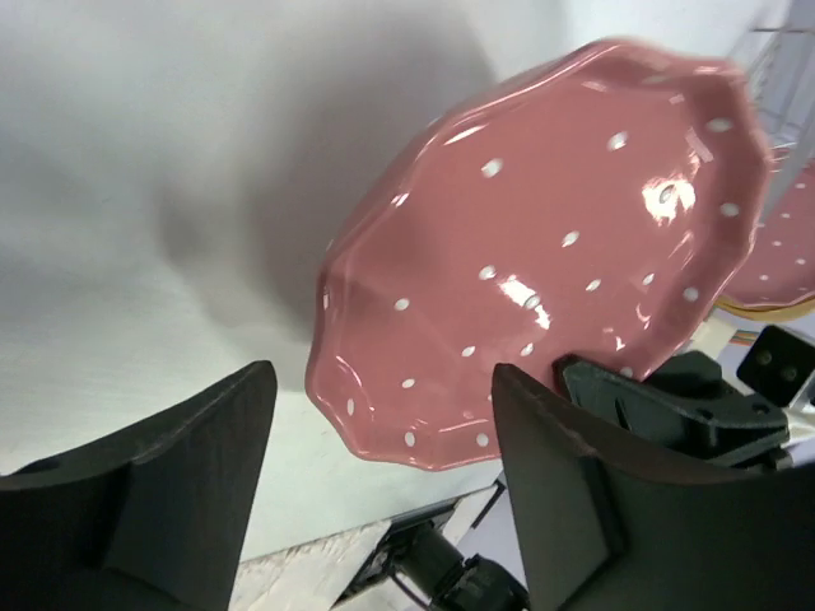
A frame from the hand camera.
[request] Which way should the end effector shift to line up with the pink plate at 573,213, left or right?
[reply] Right, that's it.
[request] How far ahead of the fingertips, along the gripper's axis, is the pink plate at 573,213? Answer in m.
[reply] 0.058 m more.
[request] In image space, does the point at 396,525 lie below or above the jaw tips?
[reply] In the image, the point at 396,525 is below the jaw tips.
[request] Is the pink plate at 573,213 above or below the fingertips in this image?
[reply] The pink plate at 573,213 appears above the fingertips in the image.
